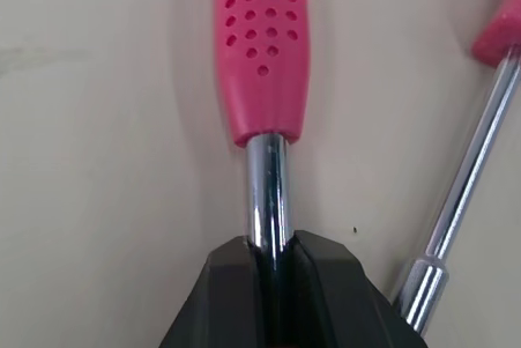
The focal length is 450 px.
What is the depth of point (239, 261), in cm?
7.9
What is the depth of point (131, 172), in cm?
10.2
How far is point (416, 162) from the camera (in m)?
0.10
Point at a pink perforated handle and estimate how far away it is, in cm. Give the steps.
Location: (261, 35)
Opposite edges: (215, 38), (307, 38)
Span in pixels = 307 - 215 = 92 px
Actual span ~ 2.0 cm
Distance from the camera = focal length * actual span / span in pixels = 450 * 2.0 / 92 = 9.8 cm
